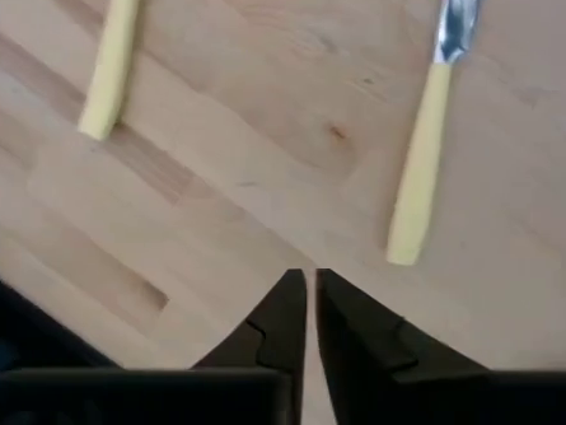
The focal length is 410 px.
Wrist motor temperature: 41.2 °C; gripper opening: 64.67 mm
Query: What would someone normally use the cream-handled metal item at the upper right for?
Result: It is a utensil normally used for eating or preparing food.
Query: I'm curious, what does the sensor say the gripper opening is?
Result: The gripper opening reads 64.67 mm.
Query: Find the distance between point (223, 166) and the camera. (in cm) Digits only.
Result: 25.4
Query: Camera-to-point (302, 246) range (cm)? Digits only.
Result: 26.1
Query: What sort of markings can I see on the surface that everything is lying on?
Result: It has streaky wood grain with a small dark brown knot.
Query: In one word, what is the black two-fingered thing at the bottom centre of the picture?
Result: Gripper
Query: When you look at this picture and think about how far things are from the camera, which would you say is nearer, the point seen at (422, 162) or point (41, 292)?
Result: point seen at (422, 162)
